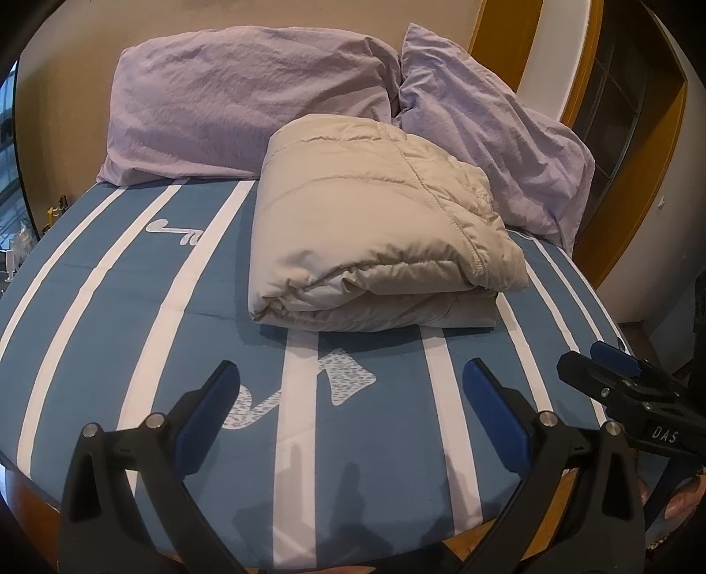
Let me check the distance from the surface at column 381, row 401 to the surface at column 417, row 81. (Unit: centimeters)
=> 55.0 cm
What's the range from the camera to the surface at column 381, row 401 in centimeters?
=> 21.1 cm
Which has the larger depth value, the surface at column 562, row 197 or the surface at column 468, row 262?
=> the surface at column 562, row 197
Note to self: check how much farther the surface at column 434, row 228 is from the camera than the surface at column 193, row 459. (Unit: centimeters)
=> 14.1 cm
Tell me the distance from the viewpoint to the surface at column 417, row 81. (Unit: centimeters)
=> 41.0 cm
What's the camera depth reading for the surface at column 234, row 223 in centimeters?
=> 33.9 cm
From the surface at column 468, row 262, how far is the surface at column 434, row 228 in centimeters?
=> 4.4 cm
